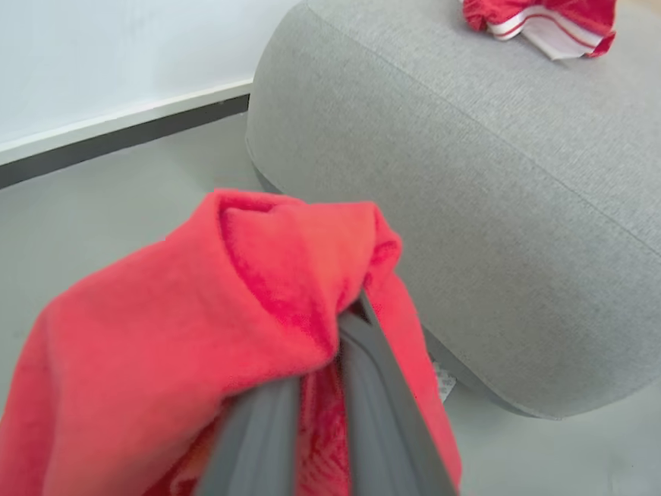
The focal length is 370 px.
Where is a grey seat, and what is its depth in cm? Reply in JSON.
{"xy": [545, 170], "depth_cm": 31.6}
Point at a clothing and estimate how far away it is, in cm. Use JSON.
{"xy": [201, 320], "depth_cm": 7.4}
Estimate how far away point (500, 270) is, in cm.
34.6
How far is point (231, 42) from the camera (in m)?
0.659
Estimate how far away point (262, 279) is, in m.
0.079
